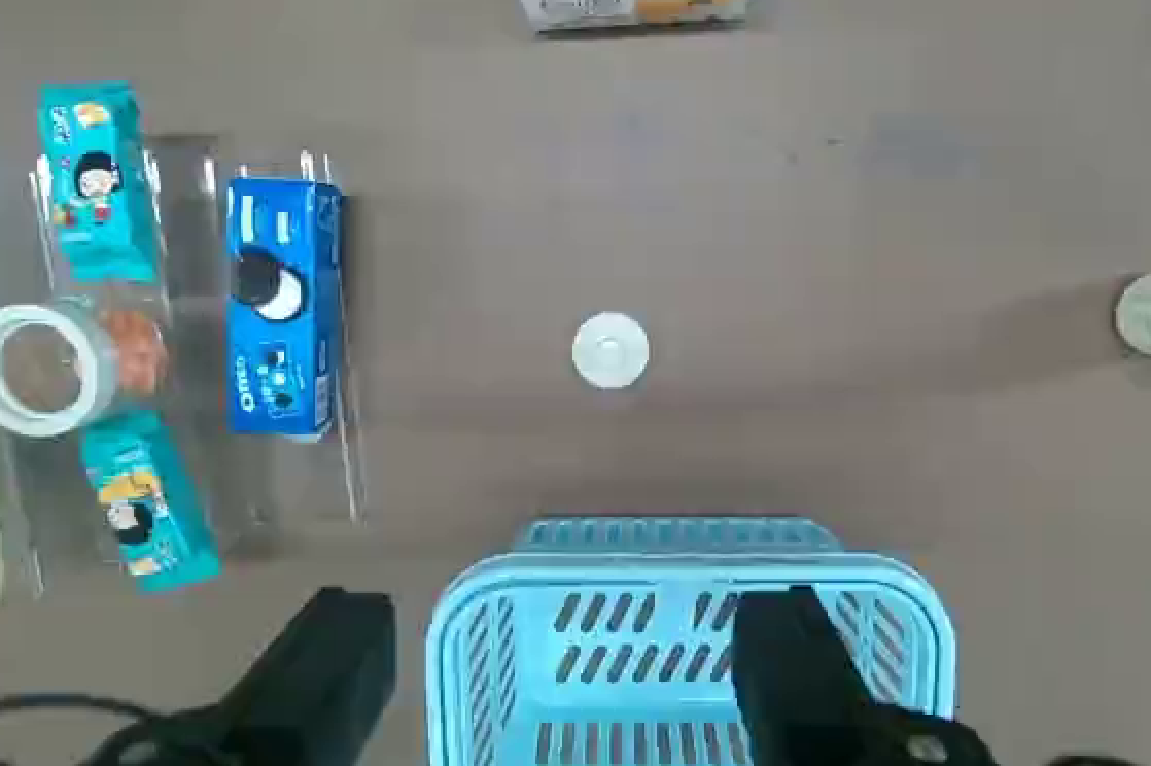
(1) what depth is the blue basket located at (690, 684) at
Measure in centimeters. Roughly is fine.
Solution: About 67 cm.
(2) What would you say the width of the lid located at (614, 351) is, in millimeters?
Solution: About 62 mm, judging by the image.
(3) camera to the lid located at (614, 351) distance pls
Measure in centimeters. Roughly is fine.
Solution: Maybe 63 cm.
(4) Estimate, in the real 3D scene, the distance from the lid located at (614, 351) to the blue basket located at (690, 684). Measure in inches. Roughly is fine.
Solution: They're about 11 in apart.
